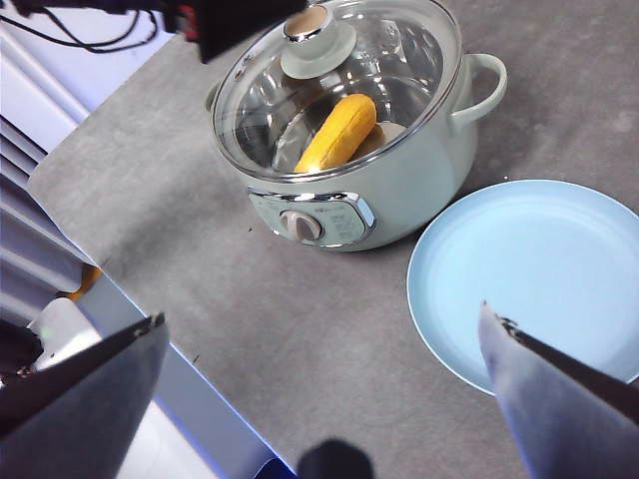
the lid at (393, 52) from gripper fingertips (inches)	16.0
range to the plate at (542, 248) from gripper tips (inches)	12.9
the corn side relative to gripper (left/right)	right
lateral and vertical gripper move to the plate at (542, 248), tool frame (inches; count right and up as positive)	[+7.5, -3.2]
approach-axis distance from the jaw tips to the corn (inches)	13.9
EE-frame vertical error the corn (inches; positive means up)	+0.8
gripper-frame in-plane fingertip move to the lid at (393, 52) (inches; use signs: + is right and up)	[+2.8, +3.3]
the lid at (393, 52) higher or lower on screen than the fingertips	higher
